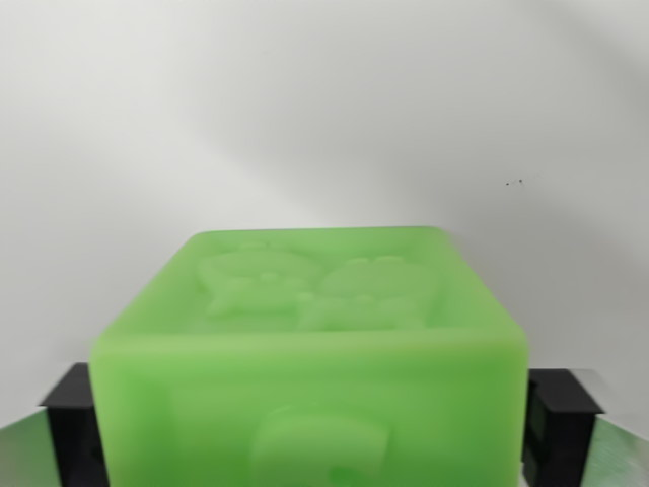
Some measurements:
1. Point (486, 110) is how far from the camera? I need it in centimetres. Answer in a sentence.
Along the camera's viewing axis, point (486, 110) is 10.0 centimetres out.
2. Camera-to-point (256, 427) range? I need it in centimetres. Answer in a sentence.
The photo places point (256, 427) at a depth of 7.1 centimetres.
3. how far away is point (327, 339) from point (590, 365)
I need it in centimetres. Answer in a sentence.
The segment joining point (590, 365) and point (327, 339) has a length of 7.8 centimetres.
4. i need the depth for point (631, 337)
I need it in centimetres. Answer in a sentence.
Point (631, 337) sits 11.5 centimetres from the camera.
